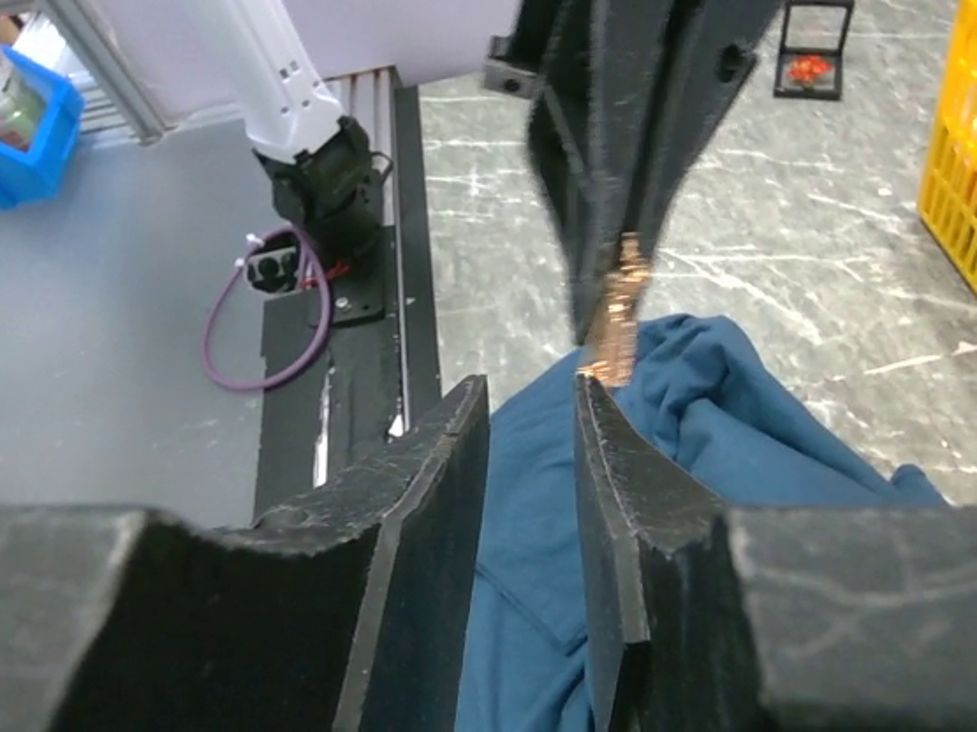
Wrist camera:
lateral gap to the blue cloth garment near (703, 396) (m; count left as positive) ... -0.110
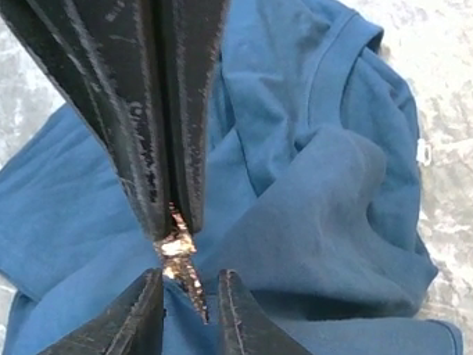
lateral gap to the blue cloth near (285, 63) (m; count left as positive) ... -0.050
